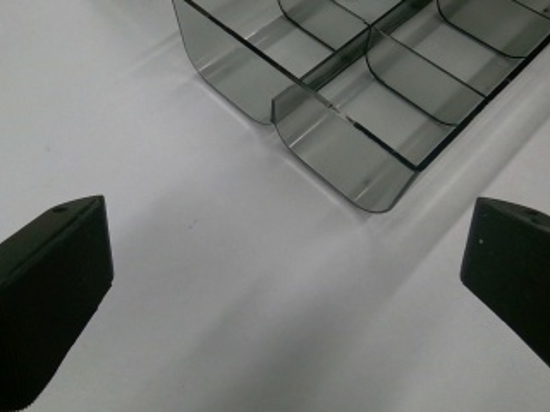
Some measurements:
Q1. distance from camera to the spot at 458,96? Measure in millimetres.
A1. 183

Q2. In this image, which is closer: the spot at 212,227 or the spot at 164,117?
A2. spot at 212,227

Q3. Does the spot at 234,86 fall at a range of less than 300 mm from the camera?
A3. Yes

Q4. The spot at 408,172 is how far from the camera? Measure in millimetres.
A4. 115

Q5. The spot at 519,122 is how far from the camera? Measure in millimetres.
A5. 179

